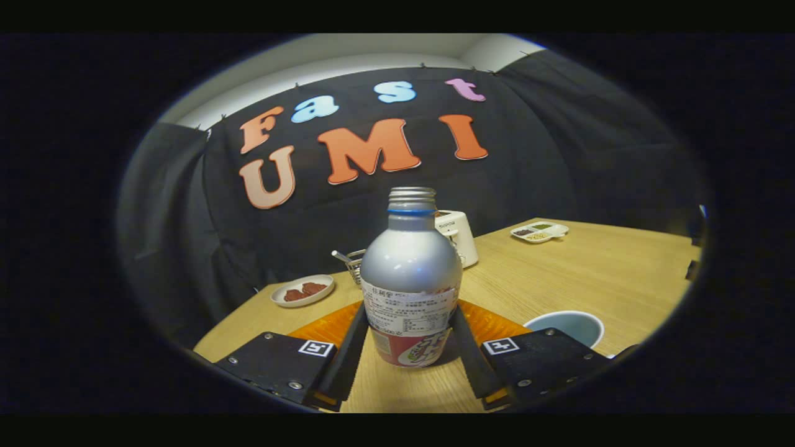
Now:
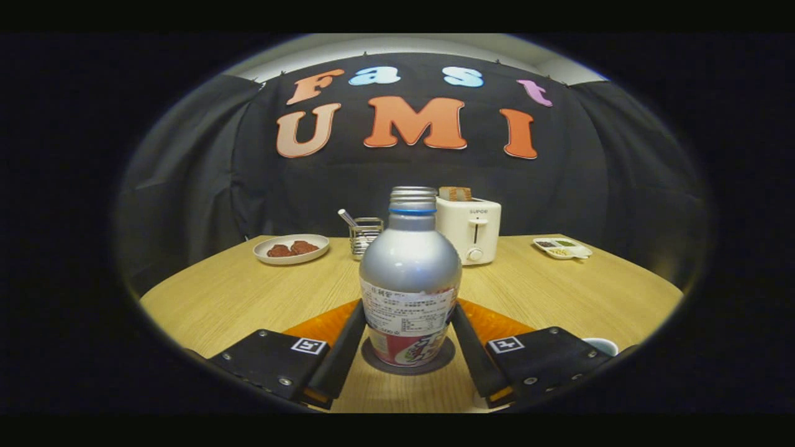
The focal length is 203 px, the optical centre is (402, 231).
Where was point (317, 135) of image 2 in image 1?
[283, 182]
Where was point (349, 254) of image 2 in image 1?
[354, 285]
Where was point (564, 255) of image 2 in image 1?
[542, 238]
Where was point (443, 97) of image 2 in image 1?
[383, 118]
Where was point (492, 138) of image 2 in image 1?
[440, 148]
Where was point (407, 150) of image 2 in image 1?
[370, 179]
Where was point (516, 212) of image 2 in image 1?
[487, 209]
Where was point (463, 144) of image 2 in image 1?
[417, 161]
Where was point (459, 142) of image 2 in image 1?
[413, 160]
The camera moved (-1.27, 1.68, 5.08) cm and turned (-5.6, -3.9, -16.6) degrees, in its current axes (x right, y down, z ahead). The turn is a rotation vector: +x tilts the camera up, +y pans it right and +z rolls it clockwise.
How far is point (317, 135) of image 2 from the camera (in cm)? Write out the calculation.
Match in image 1: (283, 182)
Lens distortion: too large to triangulate
Depth by eye: about 68.5 cm
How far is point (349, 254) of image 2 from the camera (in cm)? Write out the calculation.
Match in image 1: (354, 285)
Lens distortion: too large to triangulate
Depth by eye: about 50.0 cm
